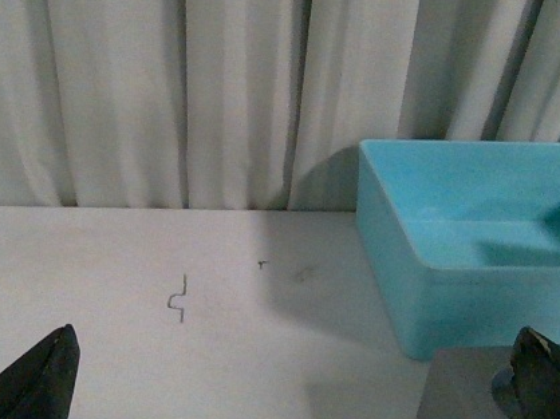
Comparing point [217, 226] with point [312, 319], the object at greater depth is point [217, 226].
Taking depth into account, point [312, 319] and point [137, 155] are 27.4cm apart.
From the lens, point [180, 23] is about 52.6cm away.
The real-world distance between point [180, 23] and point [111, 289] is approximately 27.2cm.
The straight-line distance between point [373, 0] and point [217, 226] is 29.0cm.
